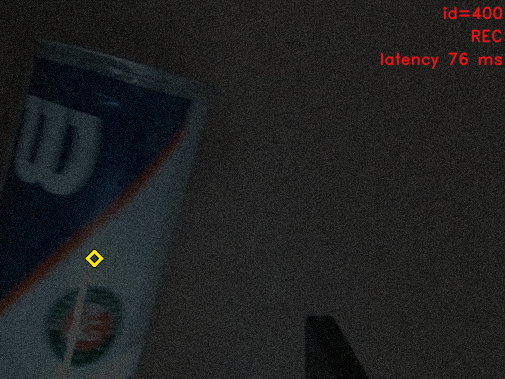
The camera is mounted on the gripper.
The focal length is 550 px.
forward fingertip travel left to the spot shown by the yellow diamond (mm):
26
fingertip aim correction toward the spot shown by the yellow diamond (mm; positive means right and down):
[-18, -14]
